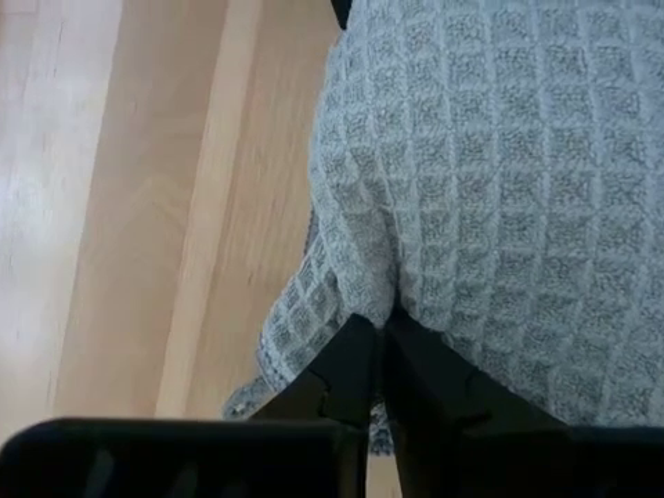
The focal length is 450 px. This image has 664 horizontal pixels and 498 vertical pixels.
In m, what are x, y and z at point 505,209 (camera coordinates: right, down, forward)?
(0.035, -0.008, 0.089)

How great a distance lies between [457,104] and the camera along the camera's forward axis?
90mm

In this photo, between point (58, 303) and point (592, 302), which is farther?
point (58, 303)

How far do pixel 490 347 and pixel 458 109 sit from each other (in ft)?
0.165

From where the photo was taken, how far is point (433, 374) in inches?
2.78

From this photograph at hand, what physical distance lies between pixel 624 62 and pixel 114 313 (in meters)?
0.158

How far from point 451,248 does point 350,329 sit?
2.7cm

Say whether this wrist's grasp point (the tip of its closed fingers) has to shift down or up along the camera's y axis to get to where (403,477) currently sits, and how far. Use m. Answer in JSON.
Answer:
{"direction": "down", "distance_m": 0.023}

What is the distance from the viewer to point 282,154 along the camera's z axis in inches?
5.19

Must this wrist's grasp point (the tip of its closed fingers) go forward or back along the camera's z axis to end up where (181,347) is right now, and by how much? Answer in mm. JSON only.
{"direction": "forward", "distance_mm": 32}

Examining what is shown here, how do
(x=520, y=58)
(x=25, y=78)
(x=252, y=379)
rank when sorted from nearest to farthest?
1. (x=520, y=58)
2. (x=252, y=379)
3. (x=25, y=78)

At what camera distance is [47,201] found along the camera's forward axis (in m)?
0.167

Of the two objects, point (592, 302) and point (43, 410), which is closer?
point (592, 302)

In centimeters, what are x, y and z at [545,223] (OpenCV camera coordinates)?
(4.2, -0.5, 8.8)

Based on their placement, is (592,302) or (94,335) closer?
(592,302)

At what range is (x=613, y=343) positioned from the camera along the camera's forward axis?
0.296ft

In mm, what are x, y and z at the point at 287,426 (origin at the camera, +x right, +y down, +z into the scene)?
(-4, 14, 35)

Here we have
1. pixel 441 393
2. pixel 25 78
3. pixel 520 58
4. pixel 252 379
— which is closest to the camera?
pixel 441 393

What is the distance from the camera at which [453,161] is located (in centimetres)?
9.1

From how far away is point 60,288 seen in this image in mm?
162

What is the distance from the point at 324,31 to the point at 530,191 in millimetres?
78

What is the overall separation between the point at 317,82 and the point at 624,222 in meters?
0.086

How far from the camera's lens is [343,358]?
7.6 cm

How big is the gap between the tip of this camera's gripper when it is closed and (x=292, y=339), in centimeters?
2.0

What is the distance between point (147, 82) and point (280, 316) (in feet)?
0.317

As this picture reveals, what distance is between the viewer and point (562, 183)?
8.7 cm

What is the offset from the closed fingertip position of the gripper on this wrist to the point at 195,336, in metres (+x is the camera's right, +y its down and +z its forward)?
(-0.053, 0.007, 0.030)
